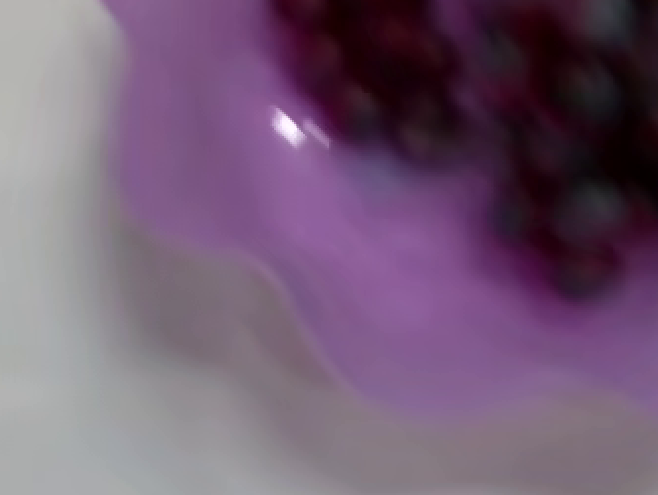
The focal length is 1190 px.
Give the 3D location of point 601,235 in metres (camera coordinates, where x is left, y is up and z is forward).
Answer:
(-0.071, 0.003, 0.319)

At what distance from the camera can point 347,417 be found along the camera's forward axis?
0.32m

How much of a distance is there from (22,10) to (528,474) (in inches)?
8.07

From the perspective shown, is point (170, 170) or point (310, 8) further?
point (310, 8)

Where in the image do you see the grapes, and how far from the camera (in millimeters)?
(550,38), 306 millimeters

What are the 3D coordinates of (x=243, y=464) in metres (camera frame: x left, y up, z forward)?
(0.022, -0.056, 0.305)

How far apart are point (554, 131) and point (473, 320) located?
0.06m

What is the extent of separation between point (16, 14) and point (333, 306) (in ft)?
0.46

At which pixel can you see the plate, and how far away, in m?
[393, 294], 0.336 m

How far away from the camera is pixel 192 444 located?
1.003 feet

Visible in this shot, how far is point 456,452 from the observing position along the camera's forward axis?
0.32 metres

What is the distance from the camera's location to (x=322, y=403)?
31.7cm

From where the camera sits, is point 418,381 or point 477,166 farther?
point 477,166

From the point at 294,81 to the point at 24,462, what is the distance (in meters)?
0.14

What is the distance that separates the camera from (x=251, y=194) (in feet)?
1.12

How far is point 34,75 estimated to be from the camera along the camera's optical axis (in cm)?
35.8

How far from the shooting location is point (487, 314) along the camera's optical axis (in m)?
0.33

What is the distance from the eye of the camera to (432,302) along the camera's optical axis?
1.098 ft
